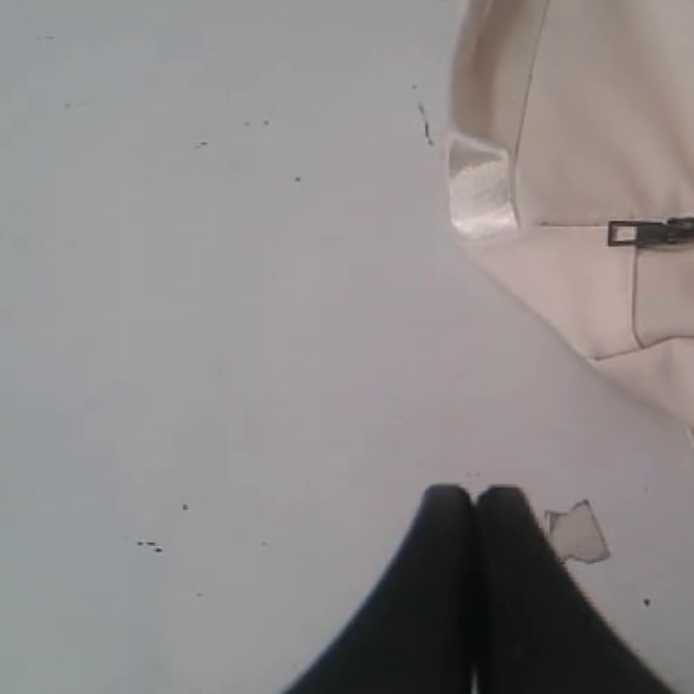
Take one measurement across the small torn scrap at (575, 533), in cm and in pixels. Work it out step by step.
True size ≈ 1.4 cm
Edges: (569, 511), (583, 560)
Size in the image = √((583 - 569)² + (560 - 511)²) = 51 px
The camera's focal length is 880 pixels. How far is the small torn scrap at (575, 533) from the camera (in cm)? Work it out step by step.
Depth = focal length × true size / size in the image = 880 × 1.4 / 51 = 24.2 cm
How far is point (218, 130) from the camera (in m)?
0.342
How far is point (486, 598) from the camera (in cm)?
8.7
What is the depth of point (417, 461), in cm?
27.1
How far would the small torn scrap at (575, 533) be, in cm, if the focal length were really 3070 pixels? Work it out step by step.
Depth = focal length × true size / size in the image = 3070 × 1.4 / 51 = 84.3 cm
